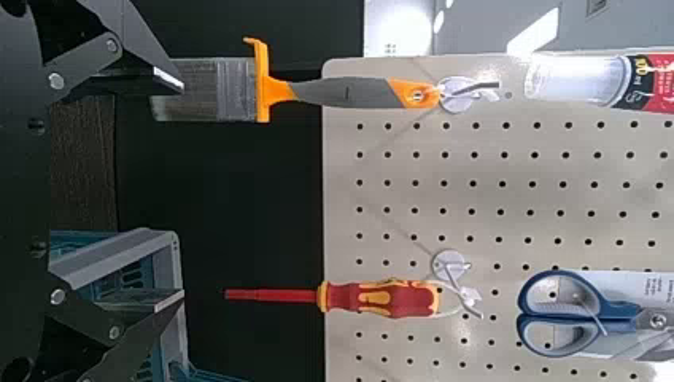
Query: The spot at pixel (363, 188) is it farther from camera than the spot at pixel (161, 257)? Yes or no?
Result: yes
Query: distance from camera to the spot at pixel (568, 104) in m?
Result: 0.332
Query: Give me the direct distance from the spot at pixel (209, 78) to the spot at pixel (126, 116). In m, please.
Result: 0.196
Query: Which is at a greater distance from the camera, the spot at pixel (209, 78) or the spot at pixel (126, 116)?
Result: spot at pixel (126, 116)
